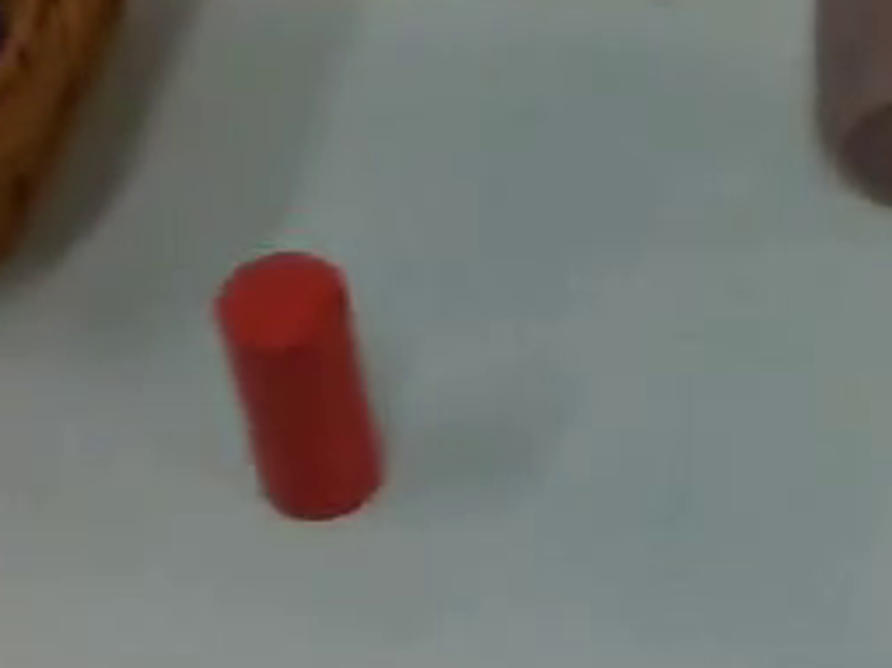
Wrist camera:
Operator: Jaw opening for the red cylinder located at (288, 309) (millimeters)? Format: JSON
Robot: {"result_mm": 26}
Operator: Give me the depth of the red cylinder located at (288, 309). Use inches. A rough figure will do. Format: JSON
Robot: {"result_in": 18}
